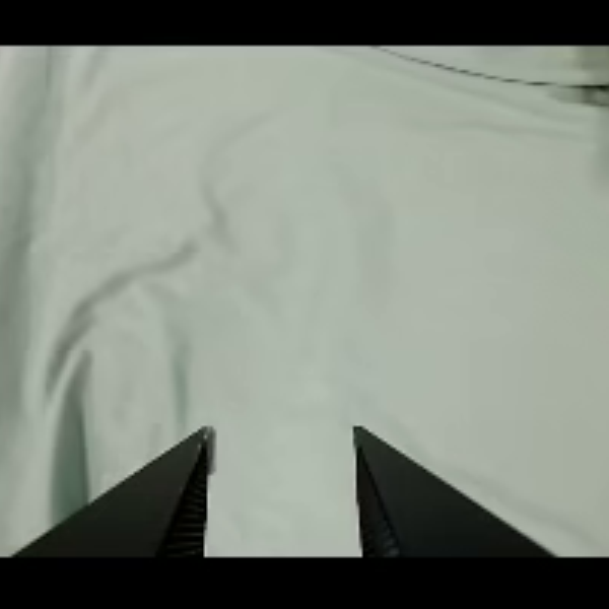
Relative to the camera, is the point at (141, 184) farther off than the point at (409, 467)?
=> yes
How much distance separates the camera from the point at (239, 175)? (Unit: millimeters) Just the number.
=> 401
Who is nearer to the camera, the point at (53, 211) or the point at (485, 537)?
=> point at (485, 537)
Need to know the nearer one: the point at (586, 409) or the point at (41, 208).
=> point at (586, 409)
